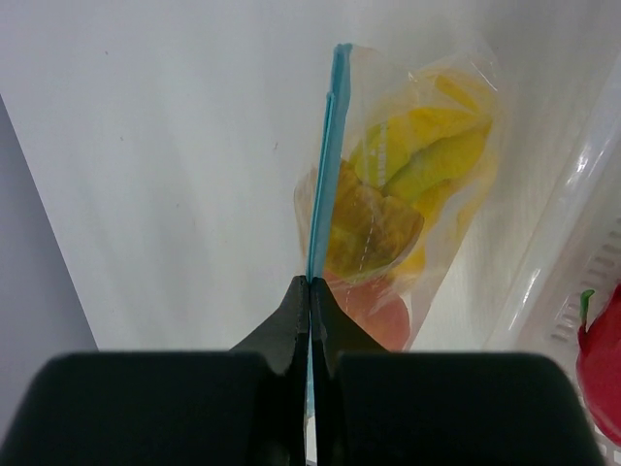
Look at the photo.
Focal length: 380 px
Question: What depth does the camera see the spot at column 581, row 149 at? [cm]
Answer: It's roughly 23.4cm from the lens.

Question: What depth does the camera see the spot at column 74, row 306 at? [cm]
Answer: It's roughly 67.2cm from the lens.

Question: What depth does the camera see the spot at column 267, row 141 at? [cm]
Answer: It's roughly 34.8cm from the lens.

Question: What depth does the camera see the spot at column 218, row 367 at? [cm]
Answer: It's roughly 3.4cm from the lens.

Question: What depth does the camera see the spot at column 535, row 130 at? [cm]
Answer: It's roughly 24.3cm from the lens.

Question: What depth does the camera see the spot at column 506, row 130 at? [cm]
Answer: It's roughly 25.1cm from the lens.

